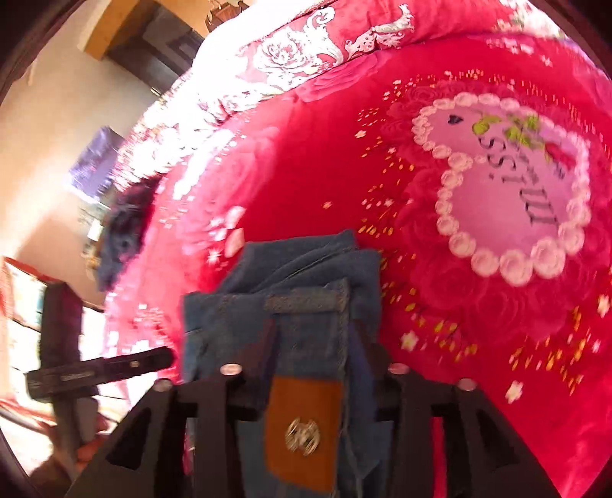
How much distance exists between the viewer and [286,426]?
12.7 centimetres

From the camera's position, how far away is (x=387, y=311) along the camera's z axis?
0.532 ft

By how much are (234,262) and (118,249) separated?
0.605 m

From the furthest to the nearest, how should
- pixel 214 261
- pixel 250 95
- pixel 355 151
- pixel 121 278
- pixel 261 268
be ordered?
pixel 121 278
pixel 250 95
pixel 214 261
pixel 355 151
pixel 261 268

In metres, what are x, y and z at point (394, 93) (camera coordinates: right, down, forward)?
(0.111, -0.232, 0.244)

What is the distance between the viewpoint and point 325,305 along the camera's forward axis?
153 mm

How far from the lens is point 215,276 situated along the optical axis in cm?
28.5

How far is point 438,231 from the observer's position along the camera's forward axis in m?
0.161

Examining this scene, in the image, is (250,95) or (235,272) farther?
(250,95)

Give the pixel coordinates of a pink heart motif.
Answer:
[508,183]

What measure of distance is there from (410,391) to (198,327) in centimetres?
17.7

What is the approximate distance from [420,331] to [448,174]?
13.5cm

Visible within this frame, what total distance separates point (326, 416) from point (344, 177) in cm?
21.2

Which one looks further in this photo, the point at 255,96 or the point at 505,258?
the point at 255,96

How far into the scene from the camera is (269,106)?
0.417m

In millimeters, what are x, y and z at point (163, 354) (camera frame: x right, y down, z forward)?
(-128, 78, 162)

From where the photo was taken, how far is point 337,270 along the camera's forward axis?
0.168 m

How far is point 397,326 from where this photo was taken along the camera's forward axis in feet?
0.504
